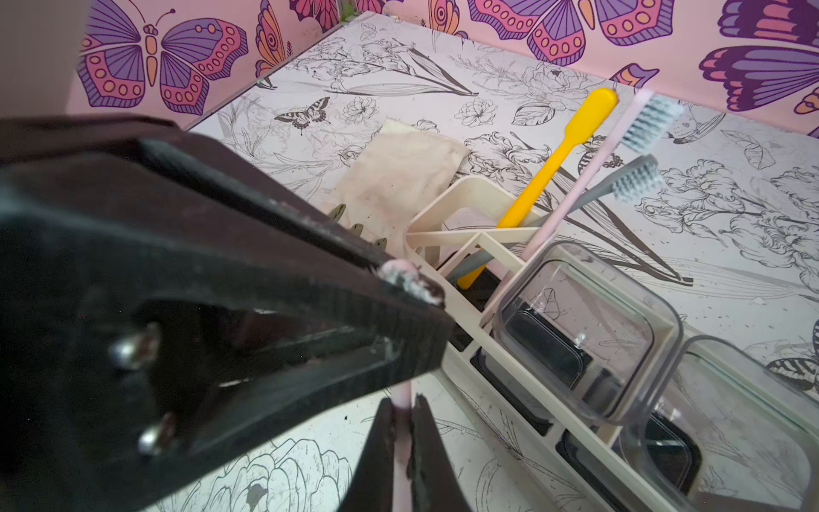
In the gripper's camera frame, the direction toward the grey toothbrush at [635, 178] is up.
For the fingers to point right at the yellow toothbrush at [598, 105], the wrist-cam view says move up.
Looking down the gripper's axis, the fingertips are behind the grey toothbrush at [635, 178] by 8.3 centimetres.
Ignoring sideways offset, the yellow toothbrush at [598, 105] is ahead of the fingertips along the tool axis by 8.8 centimetres.
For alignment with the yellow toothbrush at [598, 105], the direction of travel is right.
